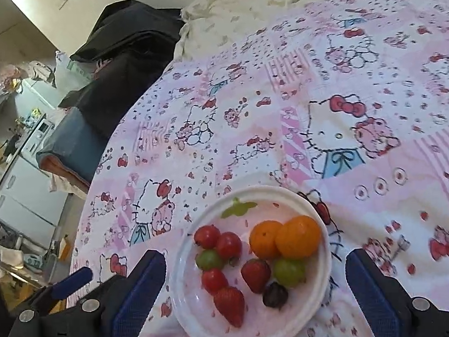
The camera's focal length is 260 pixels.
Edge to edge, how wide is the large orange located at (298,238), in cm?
4.5 centimetres

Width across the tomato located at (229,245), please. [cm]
3.0 centimetres

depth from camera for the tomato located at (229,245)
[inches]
11.3 inches

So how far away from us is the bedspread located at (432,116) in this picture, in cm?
23.4 centimetres

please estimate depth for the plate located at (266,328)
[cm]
22.6 centimetres

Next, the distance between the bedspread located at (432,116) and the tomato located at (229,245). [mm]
281 millimetres

